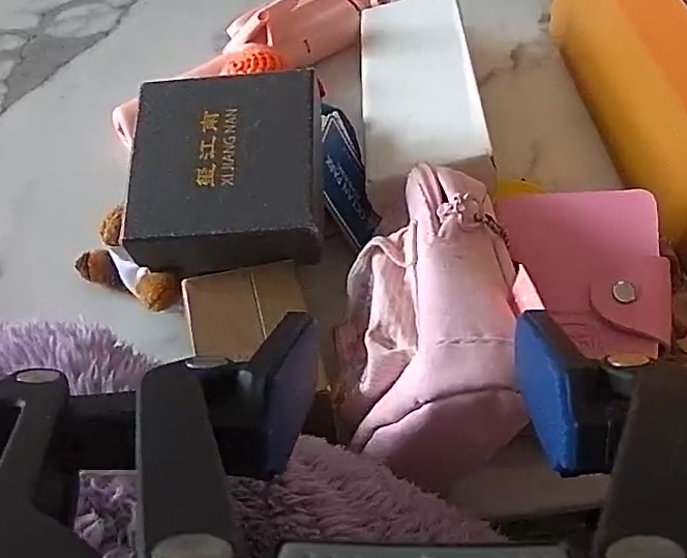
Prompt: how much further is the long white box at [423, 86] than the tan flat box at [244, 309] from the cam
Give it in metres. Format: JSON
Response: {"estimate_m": 0.099}

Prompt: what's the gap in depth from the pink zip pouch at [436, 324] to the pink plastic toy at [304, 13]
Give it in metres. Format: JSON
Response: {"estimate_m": 0.193}

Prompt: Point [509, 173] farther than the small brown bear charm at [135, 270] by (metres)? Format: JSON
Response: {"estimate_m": 0.088}

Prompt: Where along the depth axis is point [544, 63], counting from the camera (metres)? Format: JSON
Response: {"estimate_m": 0.448}

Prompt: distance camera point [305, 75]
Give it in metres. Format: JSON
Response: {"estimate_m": 0.297}

